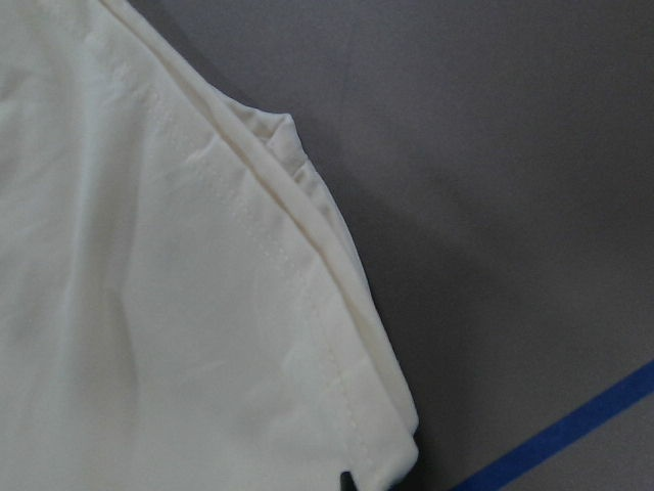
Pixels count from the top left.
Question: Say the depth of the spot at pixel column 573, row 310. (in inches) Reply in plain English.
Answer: Along the camera's viewing axis, the spot at pixel column 573, row 310 is 7.4 in out.

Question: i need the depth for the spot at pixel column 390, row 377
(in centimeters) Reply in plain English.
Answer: In camera coordinates, the spot at pixel column 390, row 377 has a depth of 16.0 cm.

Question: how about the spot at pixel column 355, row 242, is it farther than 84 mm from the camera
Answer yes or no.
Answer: yes

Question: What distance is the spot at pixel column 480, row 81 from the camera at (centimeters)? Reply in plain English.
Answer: From where the picture was taken, the spot at pixel column 480, row 81 is about 19.4 cm away.

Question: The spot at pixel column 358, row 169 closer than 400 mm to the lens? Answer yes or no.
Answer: yes

